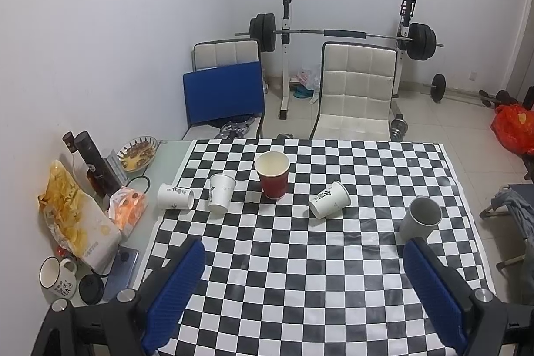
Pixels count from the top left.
Is the phone's pixel x-coordinate less than half the image width? Return JSON.
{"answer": "yes"}
Scanning the photo bottom row first and moving up, which gets encountered earlier, the phone or the red cup @ [273, 175]? Return JSON.
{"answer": "the phone"}
Which side of the image centre has room free of the phone, right or left? Return JSON.
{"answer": "right"}
Suppose you tipped the photo onto its side so its top edge faced right. Which of the white paper cup @ [329, 200] or the phone would sit nearer the right edge? Return JSON.
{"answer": "the white paper cup"}
